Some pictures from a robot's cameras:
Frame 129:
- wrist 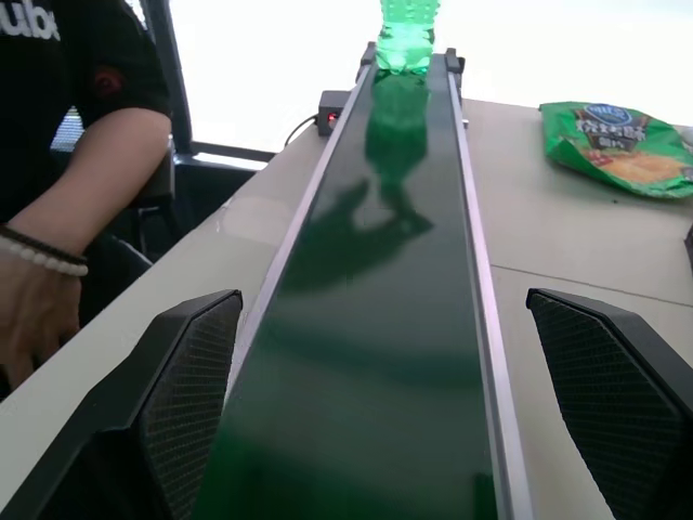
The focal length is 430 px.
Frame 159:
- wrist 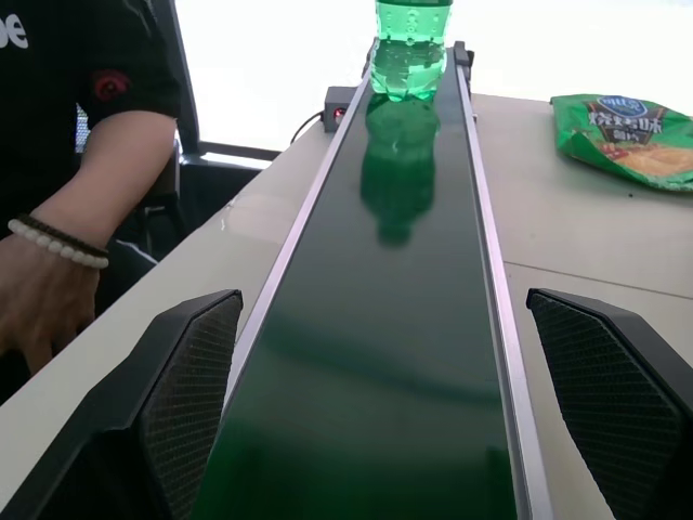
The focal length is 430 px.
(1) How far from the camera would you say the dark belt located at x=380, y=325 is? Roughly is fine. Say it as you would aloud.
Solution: One hundred forty-three millimetres.
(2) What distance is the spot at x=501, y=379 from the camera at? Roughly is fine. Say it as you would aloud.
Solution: One hundred twenty-six millimetres.
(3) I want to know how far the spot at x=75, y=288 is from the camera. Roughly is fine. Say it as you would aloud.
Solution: Three hundred seventy-five millimetres.
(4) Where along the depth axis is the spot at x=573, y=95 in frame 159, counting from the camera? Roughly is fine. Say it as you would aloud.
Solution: Four hundred seventy-nine millimetres.
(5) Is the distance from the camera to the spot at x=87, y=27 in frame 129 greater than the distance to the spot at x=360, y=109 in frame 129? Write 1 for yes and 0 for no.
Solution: 1
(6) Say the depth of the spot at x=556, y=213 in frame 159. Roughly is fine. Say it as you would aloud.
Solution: Three hundred forty millimetres.
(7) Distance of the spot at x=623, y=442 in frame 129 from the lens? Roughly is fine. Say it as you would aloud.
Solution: Sixty-eight millimetres.
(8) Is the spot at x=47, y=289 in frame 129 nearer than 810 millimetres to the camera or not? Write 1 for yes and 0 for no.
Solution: 1
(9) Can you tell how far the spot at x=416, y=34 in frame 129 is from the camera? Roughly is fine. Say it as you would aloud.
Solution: Three hundred ninety-five millimetres.
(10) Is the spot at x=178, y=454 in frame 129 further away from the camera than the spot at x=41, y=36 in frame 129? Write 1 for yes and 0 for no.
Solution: 0
